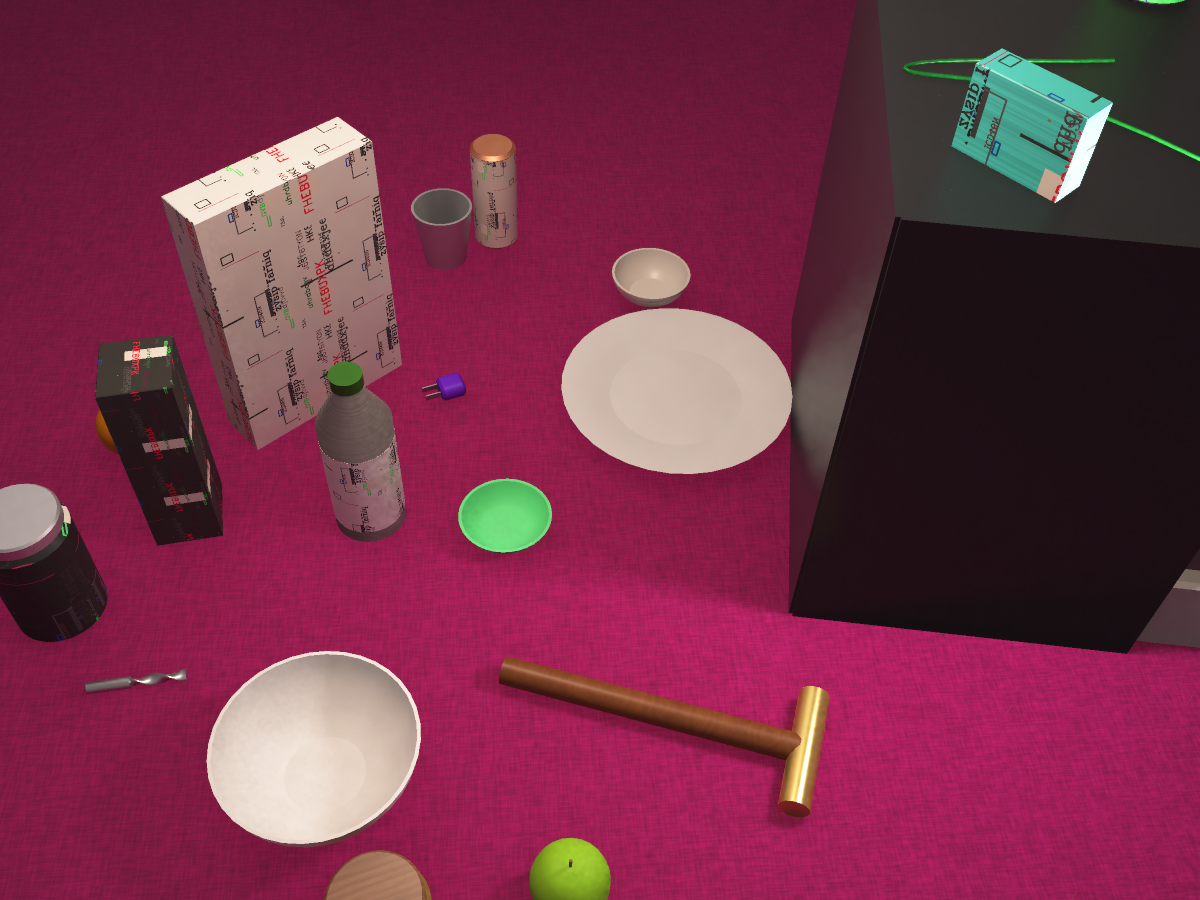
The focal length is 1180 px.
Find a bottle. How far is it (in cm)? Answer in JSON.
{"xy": [360, 457], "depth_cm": 105.5}
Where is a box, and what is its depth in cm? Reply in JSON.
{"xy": [288, 275], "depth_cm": 111.1}
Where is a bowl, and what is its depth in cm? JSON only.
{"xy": [505, 516], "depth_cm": 116.8}
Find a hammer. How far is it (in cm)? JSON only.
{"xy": [697, 722], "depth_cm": 100.3}
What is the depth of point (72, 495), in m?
1.174
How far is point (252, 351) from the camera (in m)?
1.134
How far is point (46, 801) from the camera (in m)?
0.964
